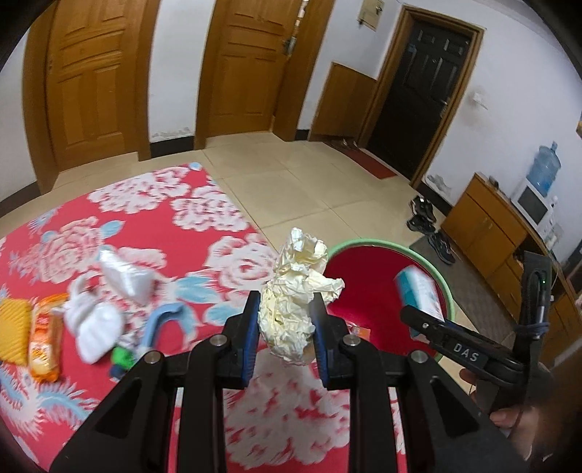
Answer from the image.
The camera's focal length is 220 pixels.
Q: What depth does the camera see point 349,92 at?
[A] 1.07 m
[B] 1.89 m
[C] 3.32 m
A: B
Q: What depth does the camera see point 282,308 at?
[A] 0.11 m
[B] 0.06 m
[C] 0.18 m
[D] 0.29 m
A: A
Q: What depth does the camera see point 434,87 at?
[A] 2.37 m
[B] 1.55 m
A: B
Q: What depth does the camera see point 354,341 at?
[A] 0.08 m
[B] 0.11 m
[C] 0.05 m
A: A
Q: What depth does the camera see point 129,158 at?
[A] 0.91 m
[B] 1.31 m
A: B
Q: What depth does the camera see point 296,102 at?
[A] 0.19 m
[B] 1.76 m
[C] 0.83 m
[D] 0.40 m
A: B
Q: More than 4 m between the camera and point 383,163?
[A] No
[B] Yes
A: A
